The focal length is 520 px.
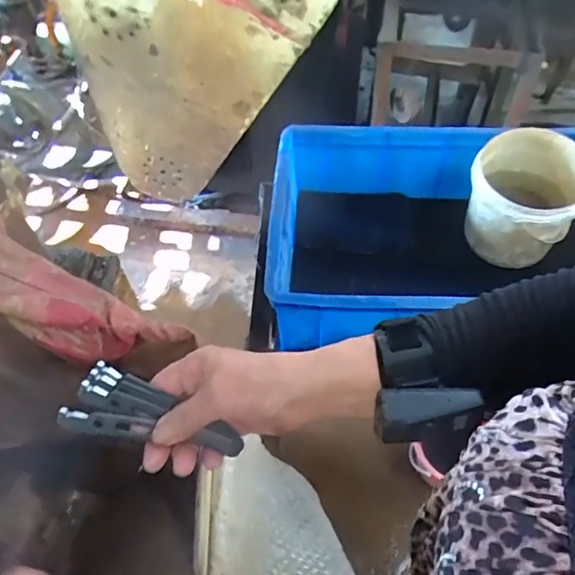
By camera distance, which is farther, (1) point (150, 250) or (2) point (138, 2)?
(1) point (150, 250)

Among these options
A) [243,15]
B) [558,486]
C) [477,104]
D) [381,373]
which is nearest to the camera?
[558,486]

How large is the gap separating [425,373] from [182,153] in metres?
1.185

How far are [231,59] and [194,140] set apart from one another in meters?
0.259

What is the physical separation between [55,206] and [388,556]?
58.11 inches

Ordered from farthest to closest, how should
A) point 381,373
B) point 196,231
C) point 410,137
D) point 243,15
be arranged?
point 196,231
point 243,15
point 410,137
point 381,373

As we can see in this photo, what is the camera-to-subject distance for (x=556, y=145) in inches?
29.76

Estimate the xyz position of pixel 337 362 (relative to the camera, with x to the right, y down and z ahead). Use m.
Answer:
(0.034, 0.051, 0.352)

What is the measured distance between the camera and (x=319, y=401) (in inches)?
14.07

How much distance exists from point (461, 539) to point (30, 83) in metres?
2.024

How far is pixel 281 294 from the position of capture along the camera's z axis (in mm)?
616

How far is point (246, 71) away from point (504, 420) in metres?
1.099

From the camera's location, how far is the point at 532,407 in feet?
0.784

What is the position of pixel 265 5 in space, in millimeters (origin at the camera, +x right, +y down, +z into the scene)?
(-45, -573, 1074)

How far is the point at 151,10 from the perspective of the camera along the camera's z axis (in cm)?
109.6

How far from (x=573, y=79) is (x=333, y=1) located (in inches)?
63.85

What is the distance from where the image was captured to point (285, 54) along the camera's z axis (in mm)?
1117

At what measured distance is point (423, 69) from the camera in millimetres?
1716

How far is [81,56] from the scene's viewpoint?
4.012ft

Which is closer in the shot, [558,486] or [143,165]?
[558,486]

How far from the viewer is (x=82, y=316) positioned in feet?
1.569

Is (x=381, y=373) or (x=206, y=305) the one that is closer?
(x=381, y=373)

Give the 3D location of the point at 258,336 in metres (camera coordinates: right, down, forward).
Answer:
(-0.041, 0.070, 0.736)
